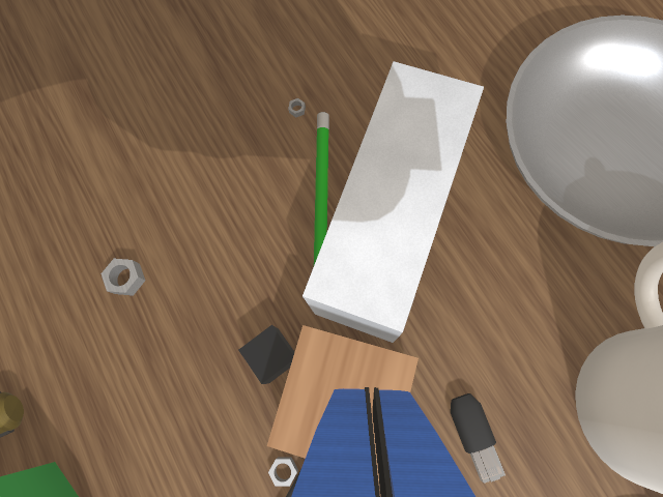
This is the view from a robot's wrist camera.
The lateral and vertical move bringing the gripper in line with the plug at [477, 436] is 6.3 cm right and 10.5 cm down.
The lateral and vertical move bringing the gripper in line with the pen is 1.6 cm left and 0.2 cm up.
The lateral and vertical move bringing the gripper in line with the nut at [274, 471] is 3.9 cm left and 12.7 cm down.
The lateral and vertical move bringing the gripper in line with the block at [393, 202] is 1.9 cm right and 0.9 cm up.
